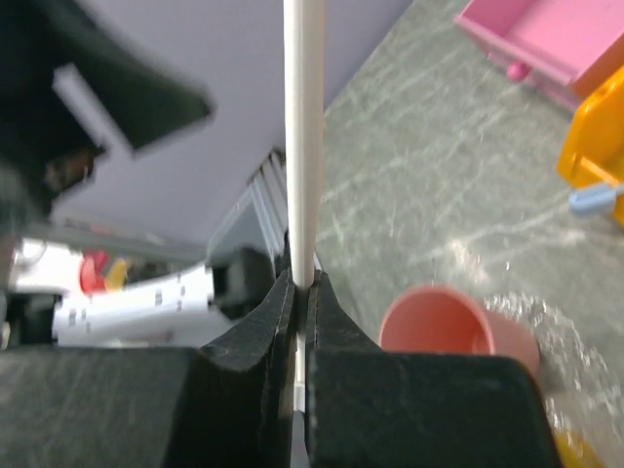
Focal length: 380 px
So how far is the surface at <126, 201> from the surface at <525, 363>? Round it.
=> Approximately 66cm.
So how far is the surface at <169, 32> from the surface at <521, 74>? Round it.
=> Approximately 43cm.
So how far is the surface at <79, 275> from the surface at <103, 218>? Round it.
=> Approximately 204cm.
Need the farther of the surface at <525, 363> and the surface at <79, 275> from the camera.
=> The surface at <79, 275> is farther.
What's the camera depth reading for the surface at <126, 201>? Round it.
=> It's 69cm away.
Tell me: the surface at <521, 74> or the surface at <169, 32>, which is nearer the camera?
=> The surface at <521, 74> is closer.
